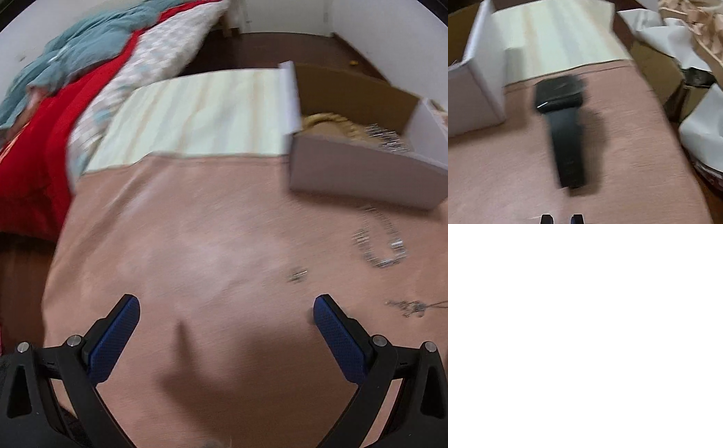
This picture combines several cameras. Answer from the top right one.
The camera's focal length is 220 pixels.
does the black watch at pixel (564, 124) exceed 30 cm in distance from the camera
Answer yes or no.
No
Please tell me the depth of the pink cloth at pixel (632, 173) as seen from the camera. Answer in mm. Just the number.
142
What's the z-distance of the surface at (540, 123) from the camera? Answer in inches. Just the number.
6.6
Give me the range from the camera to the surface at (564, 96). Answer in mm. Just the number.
122
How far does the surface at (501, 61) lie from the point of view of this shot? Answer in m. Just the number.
0.202
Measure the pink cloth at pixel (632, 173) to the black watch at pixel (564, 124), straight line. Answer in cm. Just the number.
6.1
